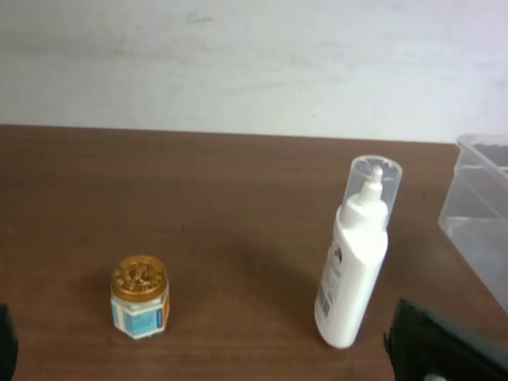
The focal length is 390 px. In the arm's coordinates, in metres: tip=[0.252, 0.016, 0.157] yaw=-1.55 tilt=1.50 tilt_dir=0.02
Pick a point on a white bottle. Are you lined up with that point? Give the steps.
White bottle: at (360, 235)
Where the gripper would land if lowered straight down: below the image
Gap right in the image ≈ 0.098 m
Gap up in the image ≈ 0.126 m
Image right, in the arm's axes = (cos(yaw), sin(yaw)) = (cos(-1.55), sin(-1.55)) = (0.021, -1.000)
Image up, in the arm's axes = (-sin(yaw), cos(yaw)) = (1.000, 0.021)
Move = gap right × image right + gap up × image up = 0.098 × (0.021, -1.000) + 0.126 × (1.000, 0.021) = (0.128, -0.095) m
Goal = tip + move = (0.252, 0.016) + (0.128, -0.095) = (0.380, -0.079) m
Length of the move = √(0.128² + (-0.095)²) = 0.159 m
Lined up (within 0.02 m)? 0.159 ≥ 0.02, so no
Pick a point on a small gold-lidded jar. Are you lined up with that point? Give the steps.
Small gold-lidded jar: at (140, 303)
Where the gripper would land if lowered straight down: below the image
Gap right in the image ≈ -0.041 m
Gap up in the image ≈ 0.124 m
Image right, in the arm's axes = (cos(yaw), sin(yaw)) = (cos(-1.55), sin(-1.55)) = (0.021, -1.000)
Image up, in the arm's axes = (-sin(yaw), cos(yaw)) = (1.000, 0.021)
Move = gap right × image right + gap up × image up = -0.041 × (0.021, -1.000) + 0.124 × (1.000, 0.021) = (0.123, 0.044) m
Goal = tip + move = (0.252, 0.016) + (0.123, 0.044) = (0.375, 0.060) m
Length of the move = √(0.123² + 0.044²) = 0.131 m
Lined up (within 0.02 m)? 0.131 ≥ 0.02, so no
